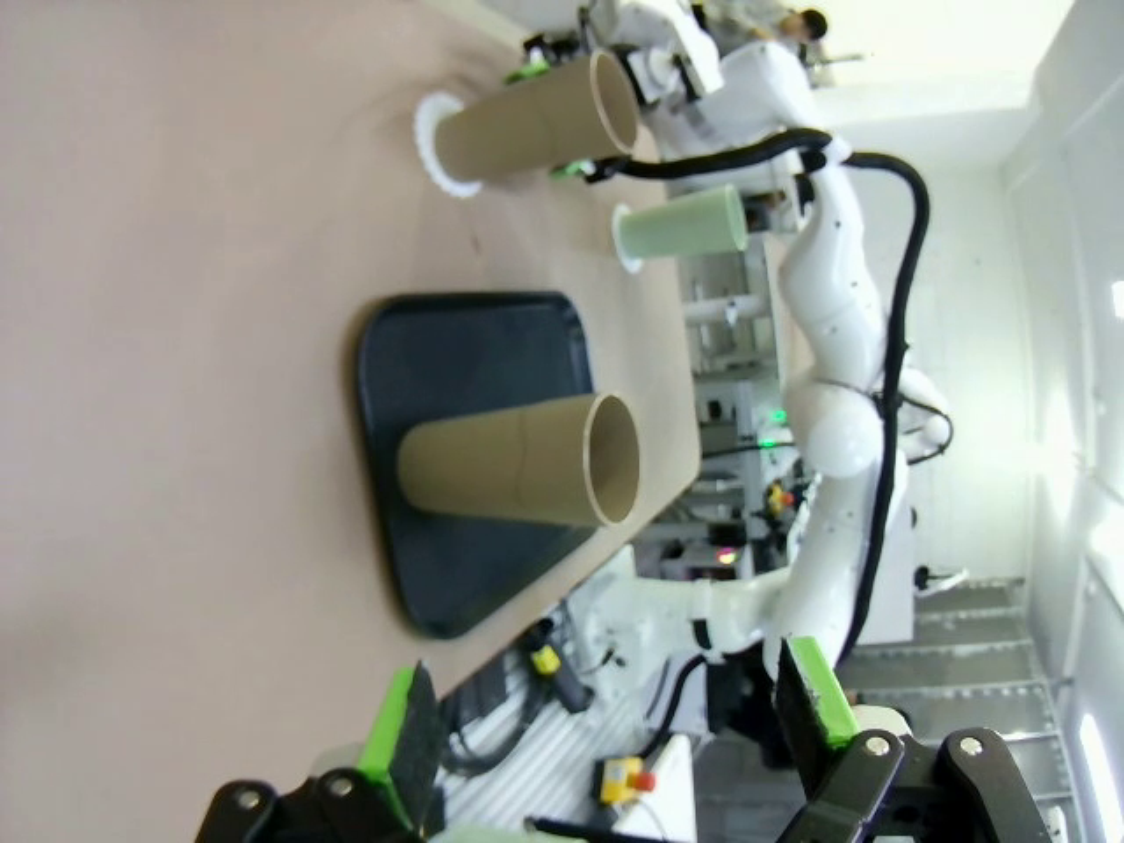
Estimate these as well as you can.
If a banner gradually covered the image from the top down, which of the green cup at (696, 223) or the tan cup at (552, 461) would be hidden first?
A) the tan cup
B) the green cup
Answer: B
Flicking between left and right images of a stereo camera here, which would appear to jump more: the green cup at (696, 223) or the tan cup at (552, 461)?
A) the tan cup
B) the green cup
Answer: A
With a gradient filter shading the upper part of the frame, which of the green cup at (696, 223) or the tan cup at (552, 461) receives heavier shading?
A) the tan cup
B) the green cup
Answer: B
